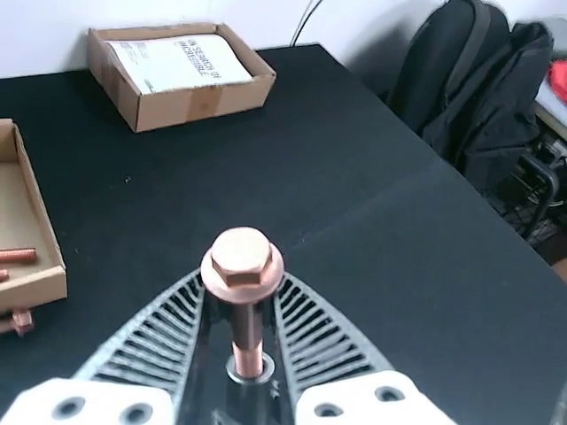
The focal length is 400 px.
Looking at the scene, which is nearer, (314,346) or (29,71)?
(314,346)

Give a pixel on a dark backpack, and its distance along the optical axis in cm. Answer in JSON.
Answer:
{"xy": [479, 88], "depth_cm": 79.3}

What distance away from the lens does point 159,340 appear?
0.282 feet

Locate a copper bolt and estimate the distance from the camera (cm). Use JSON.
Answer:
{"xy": [243, 258], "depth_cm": 10.8}

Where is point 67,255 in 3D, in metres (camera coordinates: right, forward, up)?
(-0.158, 0.308, -0.037)

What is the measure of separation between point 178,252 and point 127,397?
0.911 feet

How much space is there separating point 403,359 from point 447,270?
13.5 centimetres

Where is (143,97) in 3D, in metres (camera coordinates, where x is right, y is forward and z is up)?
(-0.121, 0.371, 0.100)

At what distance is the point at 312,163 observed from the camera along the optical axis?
474 mm

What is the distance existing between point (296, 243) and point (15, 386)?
24.3 centimetres

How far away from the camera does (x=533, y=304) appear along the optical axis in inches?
18.10

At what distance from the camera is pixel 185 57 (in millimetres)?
436

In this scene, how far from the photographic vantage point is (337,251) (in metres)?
0.403

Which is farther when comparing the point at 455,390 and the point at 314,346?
the point at 455,390

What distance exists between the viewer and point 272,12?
55.7 cm

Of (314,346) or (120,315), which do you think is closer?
(314,346)

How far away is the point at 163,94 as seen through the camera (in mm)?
383

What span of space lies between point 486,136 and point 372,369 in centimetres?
90.1

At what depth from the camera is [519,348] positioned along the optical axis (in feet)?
1.342
